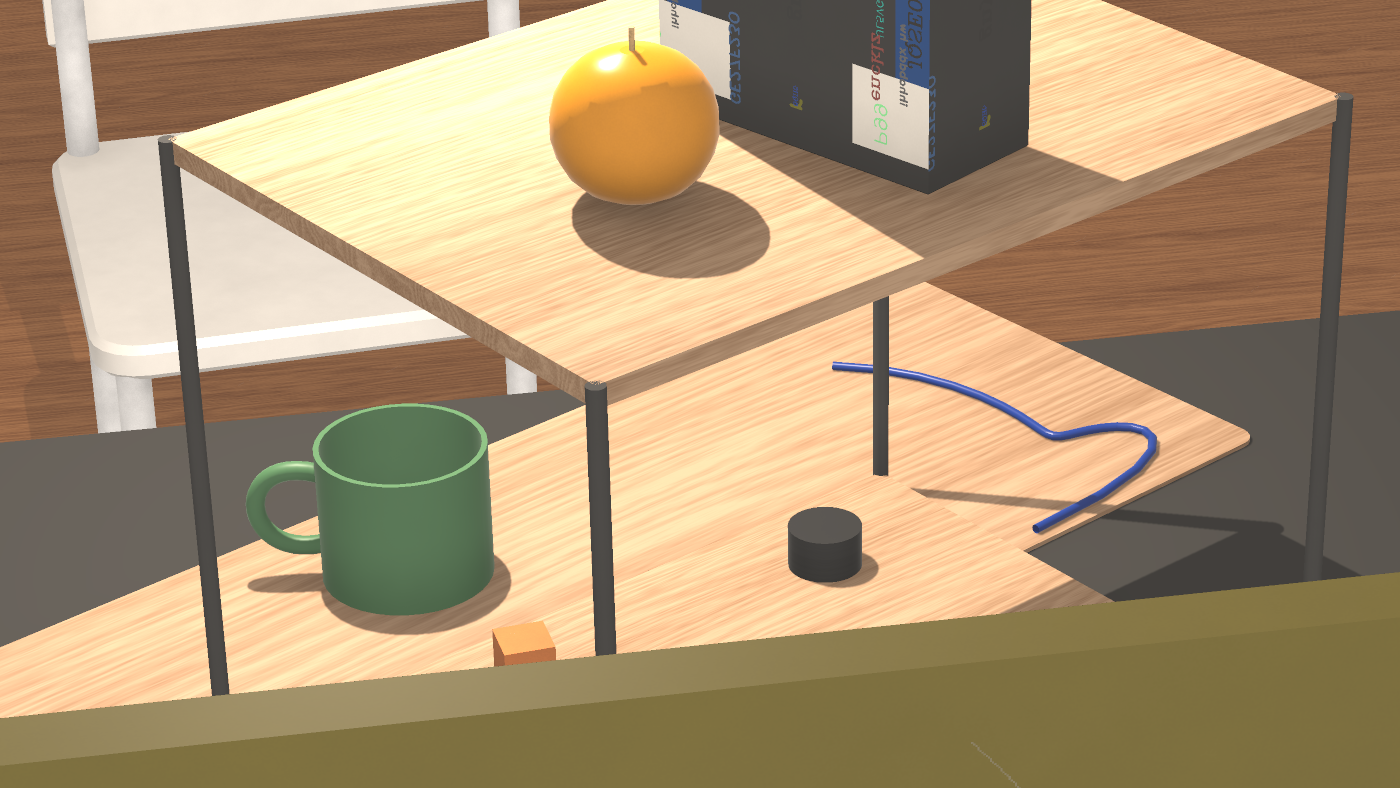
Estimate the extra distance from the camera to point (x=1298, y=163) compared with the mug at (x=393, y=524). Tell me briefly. Close to 2.4 m.
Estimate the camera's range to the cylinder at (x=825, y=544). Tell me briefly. It's roughly 1.9 m from the lens.
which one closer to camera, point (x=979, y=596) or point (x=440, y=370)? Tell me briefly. Point (x=979, y=596) is in front.
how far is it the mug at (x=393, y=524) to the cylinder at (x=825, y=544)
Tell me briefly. Straight line: 0.2 m.
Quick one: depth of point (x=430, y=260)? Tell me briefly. 1.5 m, roughly.
